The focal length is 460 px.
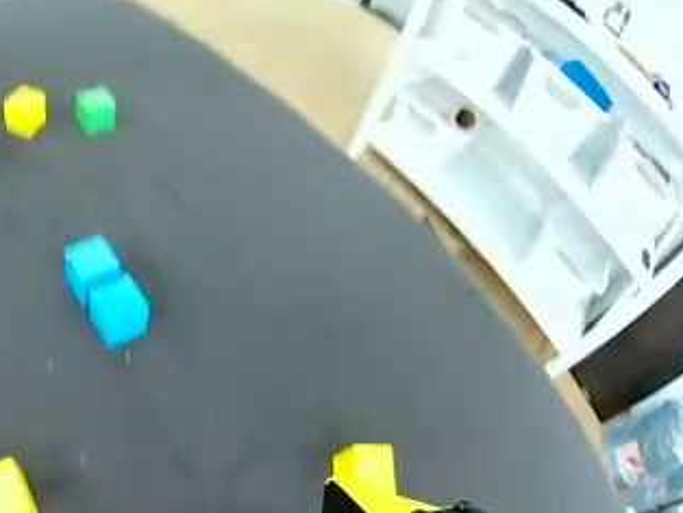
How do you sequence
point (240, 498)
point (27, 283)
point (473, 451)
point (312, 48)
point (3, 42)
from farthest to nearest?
point (312, 48)
point (3, 42)
point (473, 451)
point (27, 283)
point (240, 498)

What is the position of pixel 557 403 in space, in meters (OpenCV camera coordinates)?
(0.240, 0.135, 0.431)

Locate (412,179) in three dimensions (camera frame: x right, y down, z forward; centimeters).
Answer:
(27.1, -28.2, 167.6)

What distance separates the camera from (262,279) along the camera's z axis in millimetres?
359

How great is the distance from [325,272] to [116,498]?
0.797 feet

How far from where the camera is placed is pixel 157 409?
0.260 meters

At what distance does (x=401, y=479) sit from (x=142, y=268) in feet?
0.816

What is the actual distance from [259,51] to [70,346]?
2.174 m

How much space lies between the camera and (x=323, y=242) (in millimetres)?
412

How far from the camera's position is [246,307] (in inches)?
13.26

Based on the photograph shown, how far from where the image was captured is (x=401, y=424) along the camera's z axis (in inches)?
13.11

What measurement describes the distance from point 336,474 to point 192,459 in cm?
9.7

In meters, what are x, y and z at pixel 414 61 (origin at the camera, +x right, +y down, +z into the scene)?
(0.316, -0.706, 1.589)

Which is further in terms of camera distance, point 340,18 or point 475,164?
point 340,18

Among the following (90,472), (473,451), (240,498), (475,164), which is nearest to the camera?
(90,472)

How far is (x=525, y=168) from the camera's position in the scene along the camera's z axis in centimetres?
183.1

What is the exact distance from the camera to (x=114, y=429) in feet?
0.789

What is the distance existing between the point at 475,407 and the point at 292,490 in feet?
0.606

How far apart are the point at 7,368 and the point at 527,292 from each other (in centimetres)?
156.8

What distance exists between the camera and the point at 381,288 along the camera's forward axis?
1.341 feet

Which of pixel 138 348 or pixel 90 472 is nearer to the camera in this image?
pixel 90 472

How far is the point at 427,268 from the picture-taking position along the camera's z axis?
17.76 inches

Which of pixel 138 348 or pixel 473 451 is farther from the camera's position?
pixel 473 451
